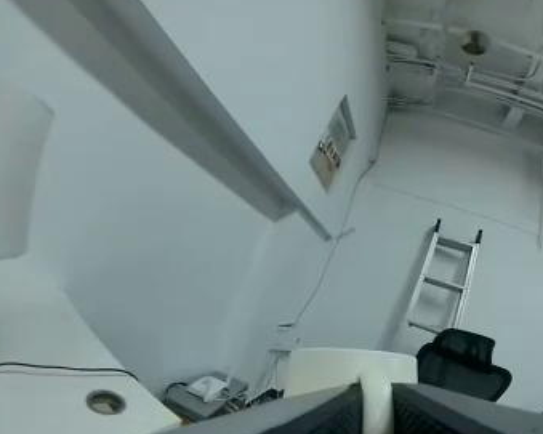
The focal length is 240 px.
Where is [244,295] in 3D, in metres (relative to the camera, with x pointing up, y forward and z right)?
(-0.447, 1.428, -0.175)

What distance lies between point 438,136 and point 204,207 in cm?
216.3

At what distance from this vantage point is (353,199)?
208.0 cm

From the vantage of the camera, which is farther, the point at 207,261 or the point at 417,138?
the point at 417,138

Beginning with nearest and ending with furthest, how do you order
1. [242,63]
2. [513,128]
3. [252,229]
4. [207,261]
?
[242,63], [207,261], [252,229], [513,128]

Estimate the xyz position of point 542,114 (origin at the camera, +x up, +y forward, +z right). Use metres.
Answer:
(1.073, 1.185, 2.129)

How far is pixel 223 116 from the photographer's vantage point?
869mm

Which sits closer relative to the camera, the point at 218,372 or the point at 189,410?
the point at 189,410

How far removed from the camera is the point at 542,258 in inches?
44.40

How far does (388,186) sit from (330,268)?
900mm

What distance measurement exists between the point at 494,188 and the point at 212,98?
222.5 cm

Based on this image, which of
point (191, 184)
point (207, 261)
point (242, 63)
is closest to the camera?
point (242, 63)

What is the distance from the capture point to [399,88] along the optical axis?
2017 millimetres

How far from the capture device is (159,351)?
98.2 centimetres

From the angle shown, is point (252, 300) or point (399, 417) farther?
point (252, 300)

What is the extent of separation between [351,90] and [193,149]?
1101mm

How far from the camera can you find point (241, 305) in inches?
55.94

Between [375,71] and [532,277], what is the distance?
2141 millimetres

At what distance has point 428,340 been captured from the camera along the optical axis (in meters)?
1.349

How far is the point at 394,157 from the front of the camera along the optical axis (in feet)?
6.804

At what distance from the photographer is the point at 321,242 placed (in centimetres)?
189.8

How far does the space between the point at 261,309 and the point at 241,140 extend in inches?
39.29

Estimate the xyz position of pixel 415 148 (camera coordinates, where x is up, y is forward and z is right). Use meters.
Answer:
(0.717, 2.019, 1.293)
